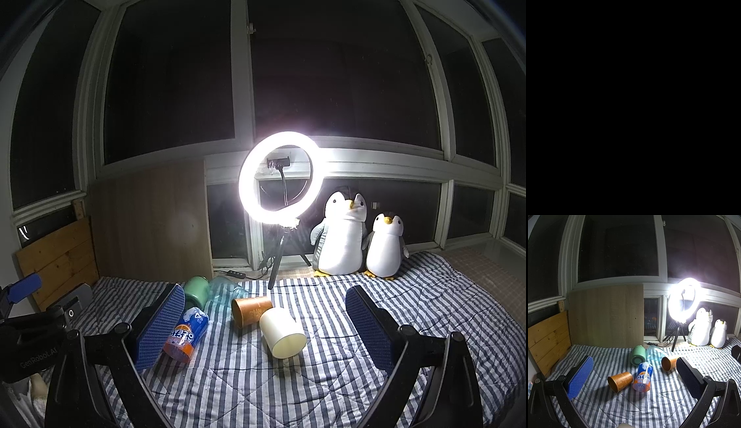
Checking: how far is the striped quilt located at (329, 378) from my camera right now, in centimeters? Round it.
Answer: 30
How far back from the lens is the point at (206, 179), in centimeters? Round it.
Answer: 63
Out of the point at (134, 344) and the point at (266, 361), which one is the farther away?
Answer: point at (266, 361)
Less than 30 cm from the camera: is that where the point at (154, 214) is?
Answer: No
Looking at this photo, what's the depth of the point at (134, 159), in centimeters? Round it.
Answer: 64
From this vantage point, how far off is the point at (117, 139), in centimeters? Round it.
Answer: 63
